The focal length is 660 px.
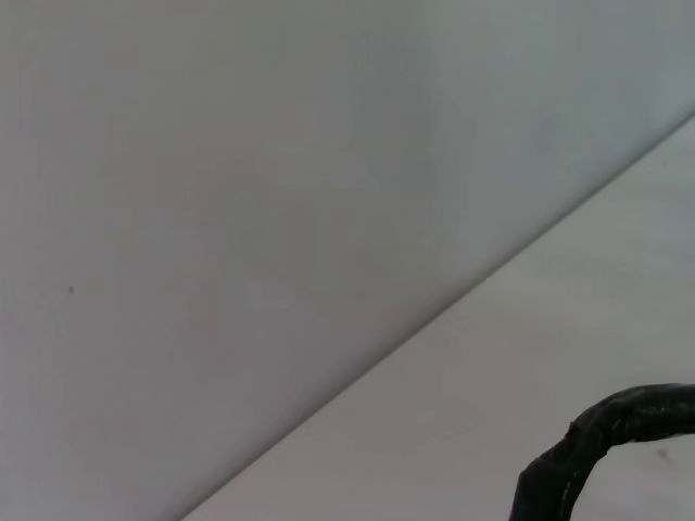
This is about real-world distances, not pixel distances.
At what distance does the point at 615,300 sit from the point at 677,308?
0.038m

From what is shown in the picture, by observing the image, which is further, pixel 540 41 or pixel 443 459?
pixel 540 41

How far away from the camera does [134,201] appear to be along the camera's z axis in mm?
310

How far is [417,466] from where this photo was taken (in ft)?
1.258

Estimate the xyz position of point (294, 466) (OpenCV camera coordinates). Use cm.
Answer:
(-2.7, 12.3, 40.2)

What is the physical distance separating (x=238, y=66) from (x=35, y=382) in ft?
0.582

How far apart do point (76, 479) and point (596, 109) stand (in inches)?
17.64

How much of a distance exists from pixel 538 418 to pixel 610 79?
0.284 m

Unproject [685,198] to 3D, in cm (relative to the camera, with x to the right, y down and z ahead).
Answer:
(27.6, -5.2, 53.5)

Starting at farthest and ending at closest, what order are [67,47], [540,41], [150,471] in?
[540,41] > [150,471] > [67,47]

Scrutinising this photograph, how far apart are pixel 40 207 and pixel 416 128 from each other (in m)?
0.224

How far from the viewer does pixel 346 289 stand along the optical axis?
1.393 feet

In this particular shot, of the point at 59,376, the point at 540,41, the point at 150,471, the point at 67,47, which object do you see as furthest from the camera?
the point at 540,41

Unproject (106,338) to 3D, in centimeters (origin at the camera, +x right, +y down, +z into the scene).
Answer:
(-11.5, 3.7, 32.8)

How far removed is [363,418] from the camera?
16.55 inches

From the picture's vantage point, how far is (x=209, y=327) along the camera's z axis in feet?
1.200

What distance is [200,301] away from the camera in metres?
0.356

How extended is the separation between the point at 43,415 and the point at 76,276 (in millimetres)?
72

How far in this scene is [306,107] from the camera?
354mm

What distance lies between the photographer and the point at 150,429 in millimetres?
365

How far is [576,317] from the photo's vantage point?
453mm

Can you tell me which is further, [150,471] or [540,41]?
[540,41]

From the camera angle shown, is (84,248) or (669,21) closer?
(84,248)
